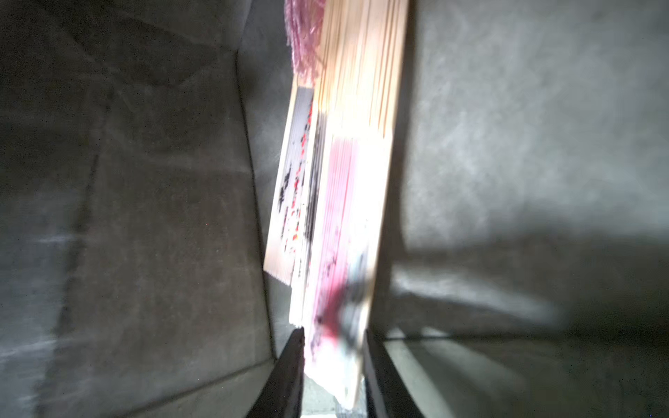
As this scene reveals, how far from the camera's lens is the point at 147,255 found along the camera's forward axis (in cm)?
11.4

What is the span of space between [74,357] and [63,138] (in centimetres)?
9.4

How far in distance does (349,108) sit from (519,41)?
5.8 cm

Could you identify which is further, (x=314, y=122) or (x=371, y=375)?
(x=314, y=122)

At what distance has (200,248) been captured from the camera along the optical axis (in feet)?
0.443

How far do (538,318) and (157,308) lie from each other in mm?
146

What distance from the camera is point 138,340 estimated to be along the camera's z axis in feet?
0.323

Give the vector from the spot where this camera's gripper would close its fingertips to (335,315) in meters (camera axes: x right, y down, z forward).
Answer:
(0.001, -0.007, 0.007)

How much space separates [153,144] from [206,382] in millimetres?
129

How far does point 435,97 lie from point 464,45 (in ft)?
0.053

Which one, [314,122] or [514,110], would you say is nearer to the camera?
[514,110]

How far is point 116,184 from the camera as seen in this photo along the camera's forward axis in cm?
11.9

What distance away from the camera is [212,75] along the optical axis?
0.686 ft

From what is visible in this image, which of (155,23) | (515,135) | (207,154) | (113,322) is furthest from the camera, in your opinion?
(155,23)

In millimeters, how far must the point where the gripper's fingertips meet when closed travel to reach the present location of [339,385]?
22

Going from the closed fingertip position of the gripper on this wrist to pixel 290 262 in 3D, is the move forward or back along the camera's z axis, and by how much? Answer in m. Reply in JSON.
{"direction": "forward", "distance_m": 0.039}

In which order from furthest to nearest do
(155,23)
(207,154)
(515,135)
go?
1. (155,23)
2. (207,154)
3. (515,135)

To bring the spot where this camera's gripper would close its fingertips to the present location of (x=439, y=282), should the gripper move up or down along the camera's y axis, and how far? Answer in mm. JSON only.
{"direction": "up", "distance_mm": 25}

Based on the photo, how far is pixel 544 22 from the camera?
0.063 m

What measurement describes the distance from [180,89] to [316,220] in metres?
0.158

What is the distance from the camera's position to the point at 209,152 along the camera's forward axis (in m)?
0.170

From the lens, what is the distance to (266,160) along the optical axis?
18.4 centimetres

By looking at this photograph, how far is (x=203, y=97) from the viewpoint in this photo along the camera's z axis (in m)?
0.192

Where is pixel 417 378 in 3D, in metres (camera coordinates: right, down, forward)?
(0.034, 0.064, 0.094)

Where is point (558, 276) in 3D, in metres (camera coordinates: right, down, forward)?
(0.060, 0.017, 0.062)

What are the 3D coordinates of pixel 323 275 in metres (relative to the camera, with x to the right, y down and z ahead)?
(-0.004, 0.029, 0.108)
